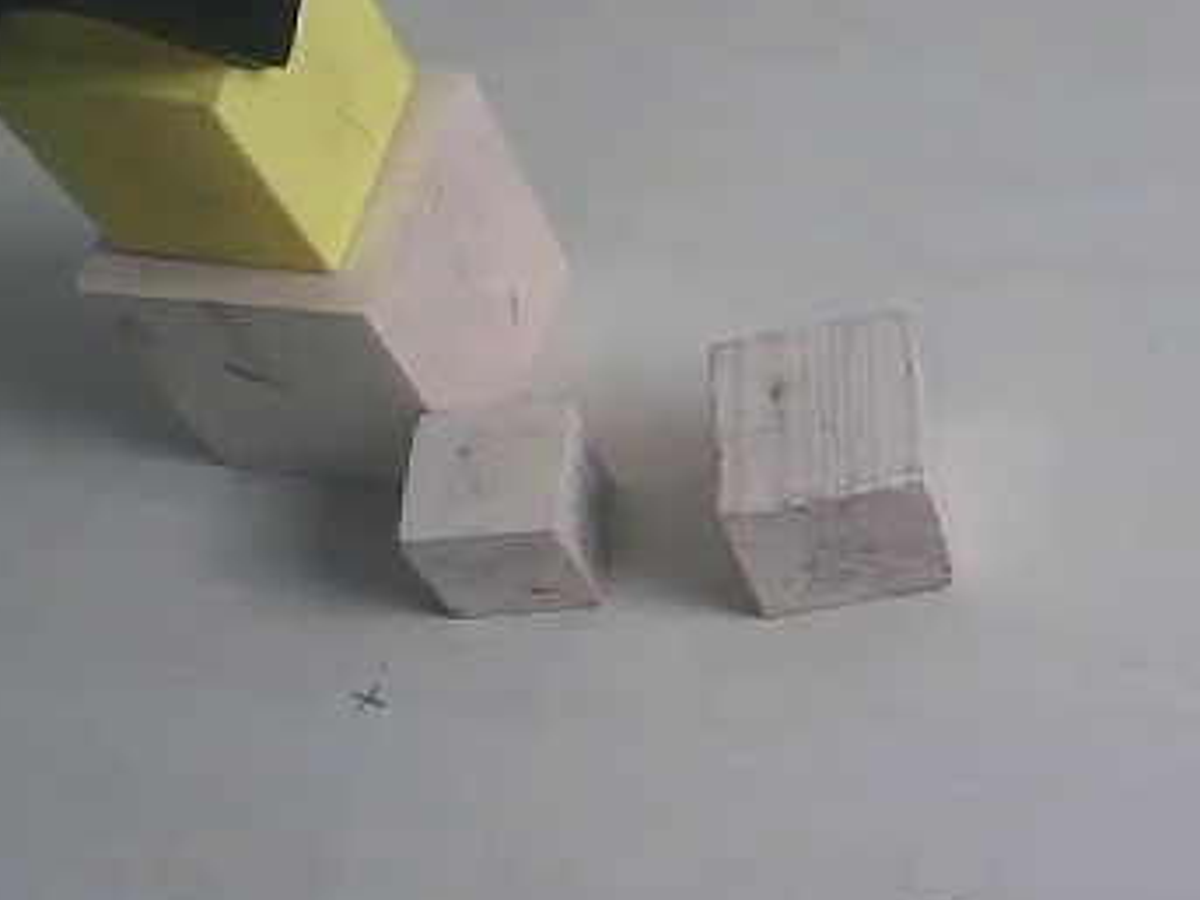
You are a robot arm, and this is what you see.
the smallest cube at (505, 502) measured width ... 53 millimeters.
lens-to-yellow cube at (194, 159) distance ... 377 millimeters.
depth to the smallest cube at (505, 502) ... 415 millimeters.
